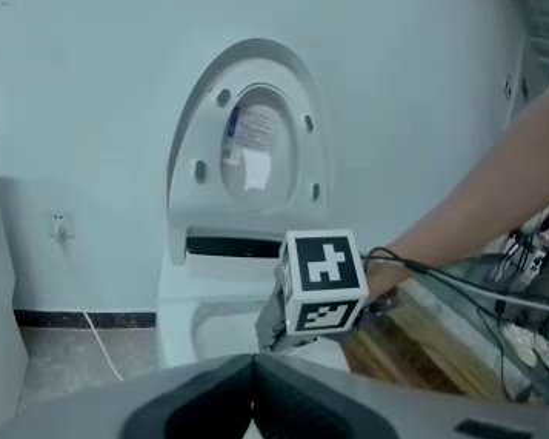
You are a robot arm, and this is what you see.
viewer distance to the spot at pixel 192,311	44.2 cm
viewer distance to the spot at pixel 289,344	27.2 cm
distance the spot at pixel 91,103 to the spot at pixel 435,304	161.3 cm
